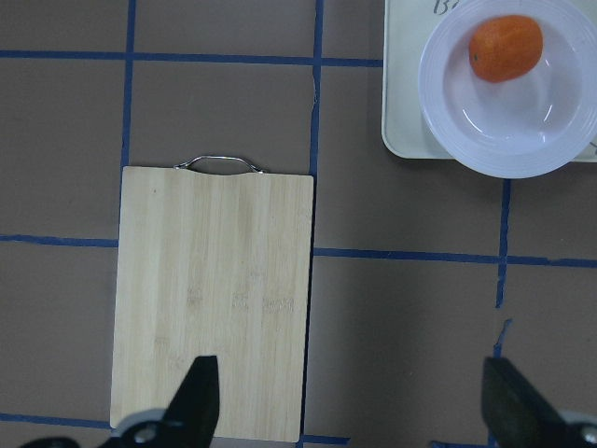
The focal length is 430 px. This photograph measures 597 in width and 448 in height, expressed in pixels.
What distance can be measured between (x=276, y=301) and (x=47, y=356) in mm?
316

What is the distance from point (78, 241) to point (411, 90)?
18.51 inches

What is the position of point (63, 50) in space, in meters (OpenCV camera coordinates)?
(-0.312, -0.225, 0.561)

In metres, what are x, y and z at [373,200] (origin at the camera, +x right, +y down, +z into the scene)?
(0.090, -0.029, 0.545)

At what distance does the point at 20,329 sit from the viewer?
1.872 ft

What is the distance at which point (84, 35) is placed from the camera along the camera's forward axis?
559mm

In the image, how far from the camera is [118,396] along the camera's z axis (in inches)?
22.08

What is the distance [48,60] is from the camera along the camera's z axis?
562 millimetres

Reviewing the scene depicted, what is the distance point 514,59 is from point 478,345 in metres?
0.339

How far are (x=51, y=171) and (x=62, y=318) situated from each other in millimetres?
194

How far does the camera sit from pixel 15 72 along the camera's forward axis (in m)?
0.565

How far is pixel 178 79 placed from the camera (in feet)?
1.817

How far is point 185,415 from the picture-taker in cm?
11.3

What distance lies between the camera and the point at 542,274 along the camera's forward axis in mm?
533

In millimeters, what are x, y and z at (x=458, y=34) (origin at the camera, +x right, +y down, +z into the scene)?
(186, -226, 514)

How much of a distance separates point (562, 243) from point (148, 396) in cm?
55.8

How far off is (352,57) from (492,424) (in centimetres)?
48.9

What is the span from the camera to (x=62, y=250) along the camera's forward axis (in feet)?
1.855
